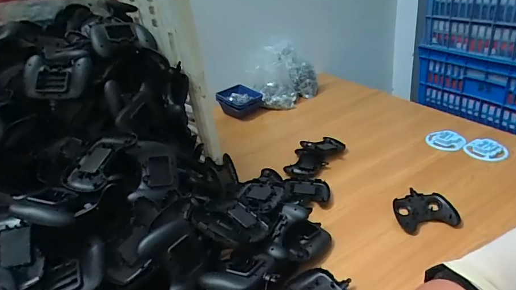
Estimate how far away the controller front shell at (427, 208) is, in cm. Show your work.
Edges: (393, 212), (459, 213)
Real size ~ 14.0 cm
Size in pixels = sqrt((459 - 393)**2 + (213 - 212)**2) = 66 px
Focal length ~ 340 px
Distance from the camera = focal length * real size / size in pixels = 340 * 14.0 / 66 = 72.1 cm
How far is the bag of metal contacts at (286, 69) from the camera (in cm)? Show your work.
Edges: (263, 46), (310, 98)
Real size ~ 27.2 cm
Size in pixels = sqrt((310 - 263)**2 + (98 - 46)**2) = 70 px
Distance from the camera = focal length * real size / size in pixels = 340 * 27.2 / 70 = 132.1 cm
